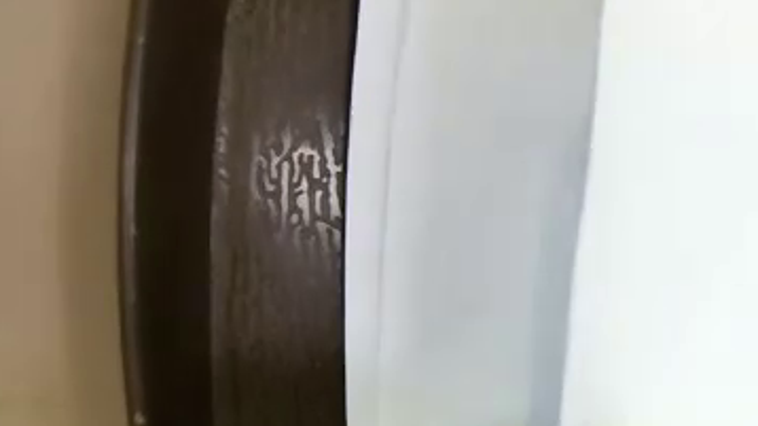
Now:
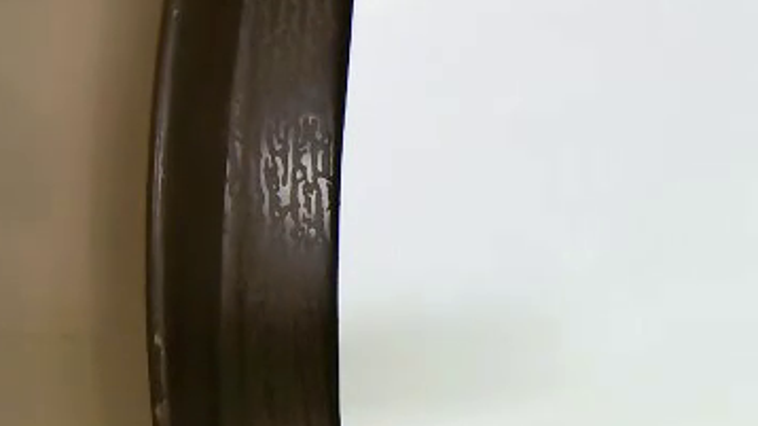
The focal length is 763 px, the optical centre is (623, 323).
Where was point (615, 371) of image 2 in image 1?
[646, 421]
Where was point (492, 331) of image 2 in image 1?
[514, 385]
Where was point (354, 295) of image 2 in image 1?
[361, 353]
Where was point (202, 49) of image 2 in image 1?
[177, 79]
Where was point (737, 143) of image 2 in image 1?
out of view
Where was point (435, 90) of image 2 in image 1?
[448, 119]
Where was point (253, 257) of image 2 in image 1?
[244, 314]
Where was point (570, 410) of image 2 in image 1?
out of view
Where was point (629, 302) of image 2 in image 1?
[663, 346]
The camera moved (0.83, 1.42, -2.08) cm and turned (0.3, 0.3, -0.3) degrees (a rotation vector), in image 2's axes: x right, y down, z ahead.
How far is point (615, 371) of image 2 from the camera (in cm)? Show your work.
Match in image 1: (646, 421)
Lens distortion: small
Without the rotation = (646, 421) rotated by (-0.3, -0.3, 0.3) degrees = (641, 425)
Parallax in y = 425 - 371 = 54 px
Pixels from centre = 425 - 323 = 102 px
Depth = (focal length × move down - pixels from centre × move ahead) / parallax = (763 × 1.42 - 102 × (-2.08)) / 54 = (1083.46 - (-212.16)) / 54 = 1295.62 / 54 = 24.0 cm
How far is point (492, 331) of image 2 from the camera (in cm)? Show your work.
Match in image 1: (514, 385)
Lens distortion: small
Without the rotation = (514, 385) rotated by (-0.3, -0.3, 0.3) degrees = (510, 388)
Parallax in y = 388 - 331 = 57 px
Pixels from centre = 388 - 323 = 65 px
Depth = (focal length × move down - pixels from centre × move ahead) / parallax = (763 × 1.42 - 65 × (-2.08)) / 57 = (1083.46 - (-135.2)) / 57 = 1218.66 / 57 = 21.4 cm
